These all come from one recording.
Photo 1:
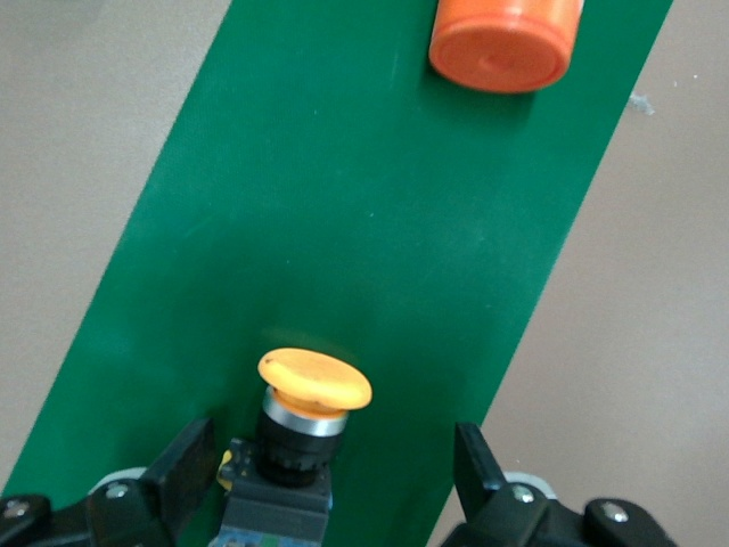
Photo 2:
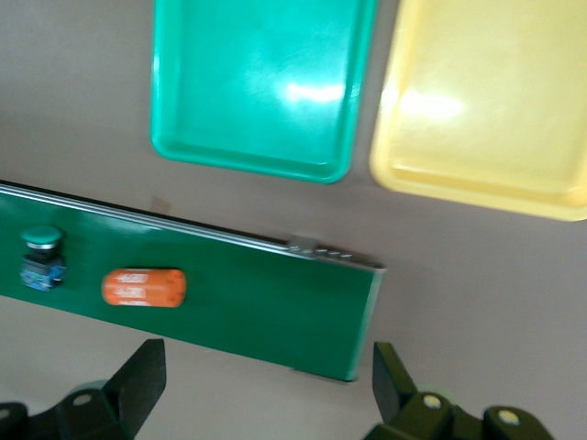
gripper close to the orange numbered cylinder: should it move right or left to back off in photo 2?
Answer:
Right.
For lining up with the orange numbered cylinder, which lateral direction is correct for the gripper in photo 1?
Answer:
Right.
